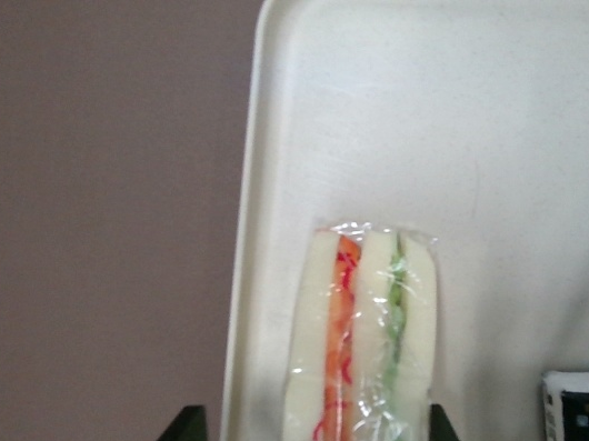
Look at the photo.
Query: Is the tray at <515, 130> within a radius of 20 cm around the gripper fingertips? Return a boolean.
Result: True
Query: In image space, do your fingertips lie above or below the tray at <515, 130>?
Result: Below
